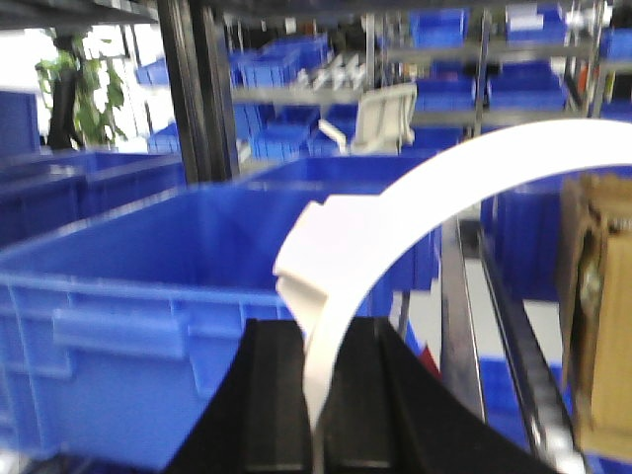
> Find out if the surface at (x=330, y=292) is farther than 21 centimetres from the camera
No.
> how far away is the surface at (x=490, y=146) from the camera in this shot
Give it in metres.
0.103
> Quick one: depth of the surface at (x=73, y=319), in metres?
0.317
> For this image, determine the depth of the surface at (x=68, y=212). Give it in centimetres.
81.9
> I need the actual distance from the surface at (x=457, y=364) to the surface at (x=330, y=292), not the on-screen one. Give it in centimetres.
45.6
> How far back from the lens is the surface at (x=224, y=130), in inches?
34.0
